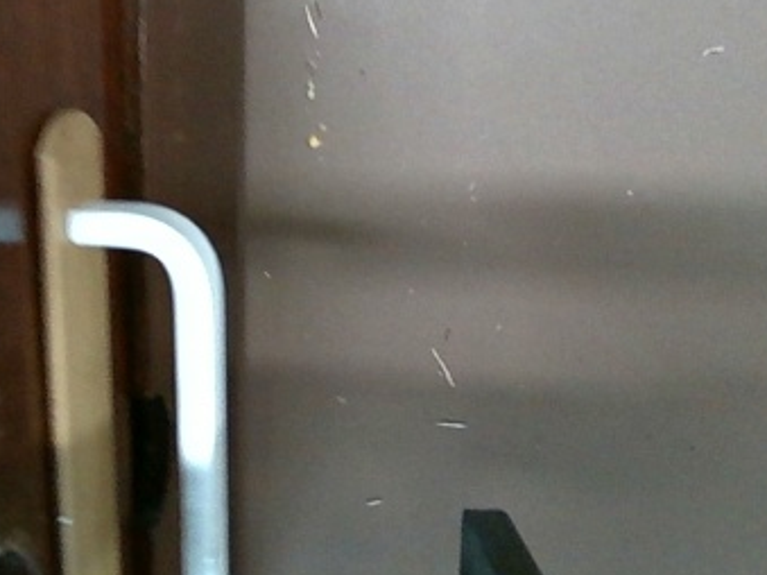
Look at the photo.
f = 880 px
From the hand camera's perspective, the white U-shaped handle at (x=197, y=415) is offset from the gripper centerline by 1.2 centimetres up.
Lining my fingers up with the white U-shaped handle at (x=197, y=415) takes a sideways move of 0.3 centimetres left.
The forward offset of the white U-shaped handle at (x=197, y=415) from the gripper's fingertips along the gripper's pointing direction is 2.9 centimetres.
